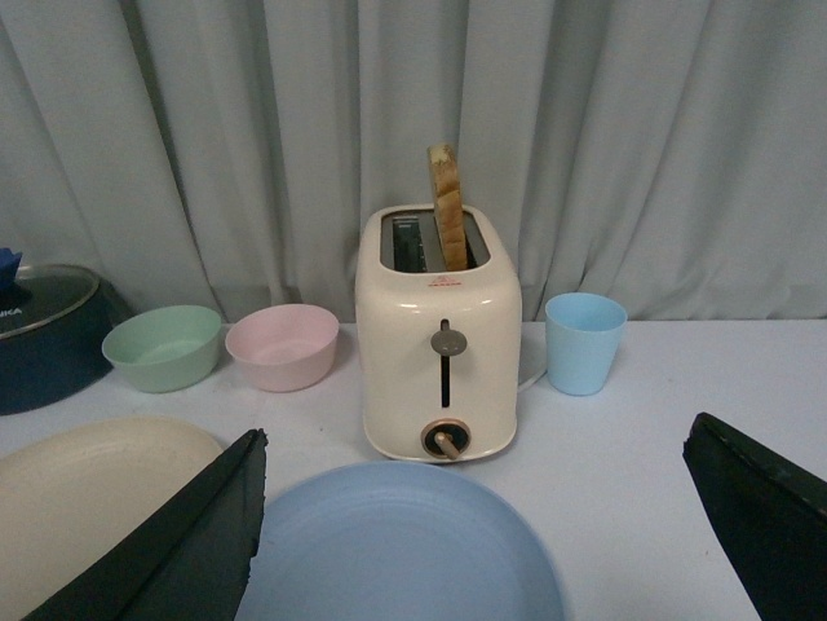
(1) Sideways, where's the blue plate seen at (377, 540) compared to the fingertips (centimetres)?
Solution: Left by 3.4 cm
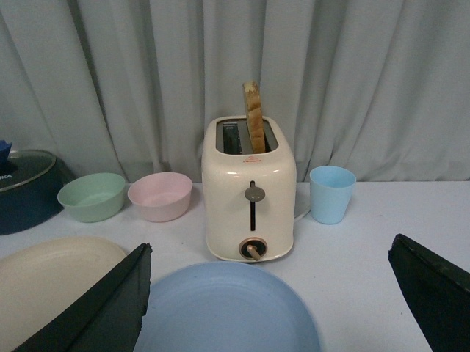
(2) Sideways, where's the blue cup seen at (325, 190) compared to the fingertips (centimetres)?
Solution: Right by 13.8 cm
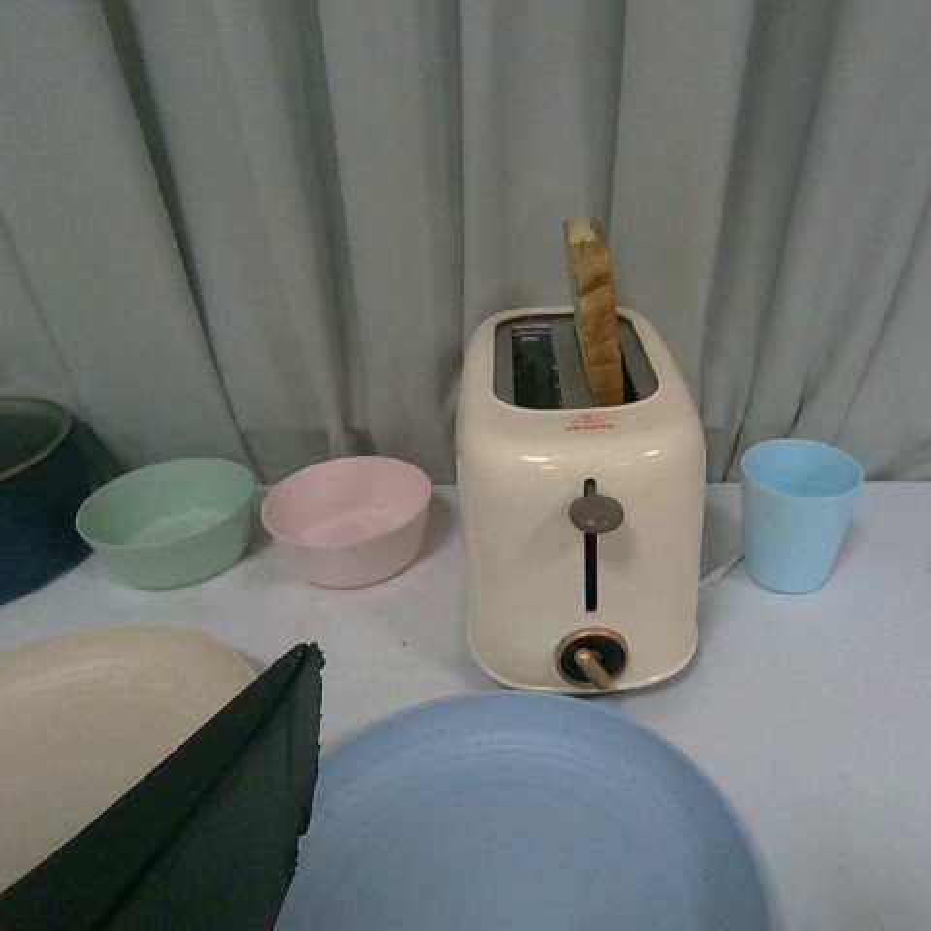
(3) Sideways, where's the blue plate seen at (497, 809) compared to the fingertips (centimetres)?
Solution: Left by 3.1 cm
